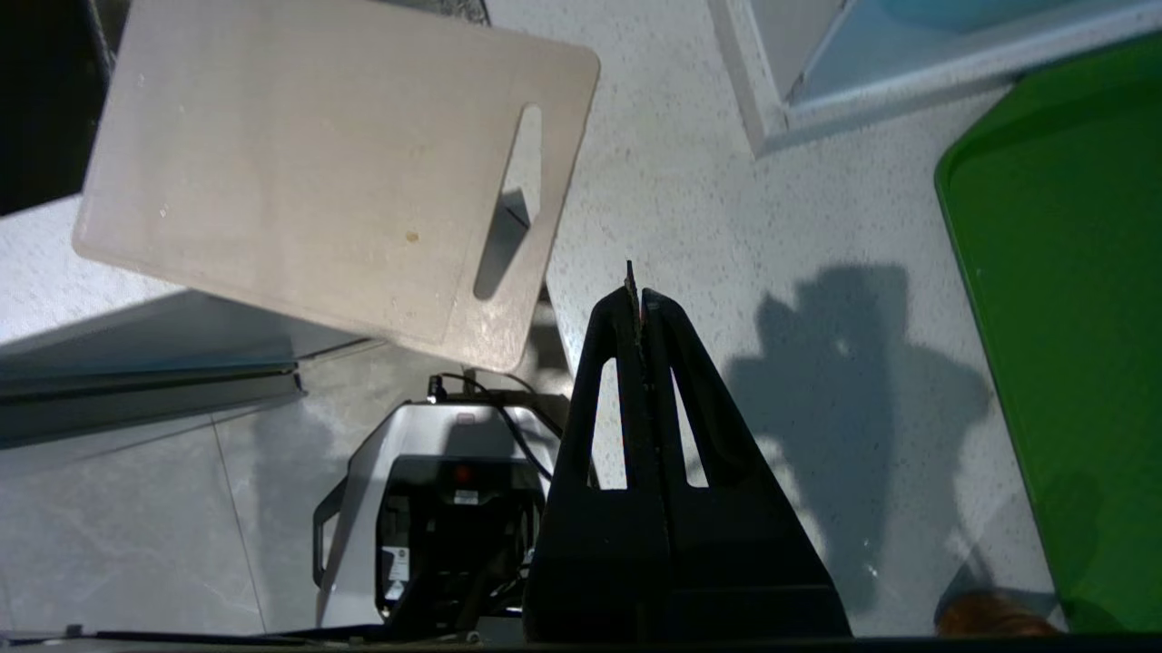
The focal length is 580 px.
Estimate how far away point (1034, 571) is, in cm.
40.4
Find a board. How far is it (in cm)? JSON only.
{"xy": [319, 173], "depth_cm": 44.7}
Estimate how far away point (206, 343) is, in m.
0.823
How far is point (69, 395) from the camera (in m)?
0.794
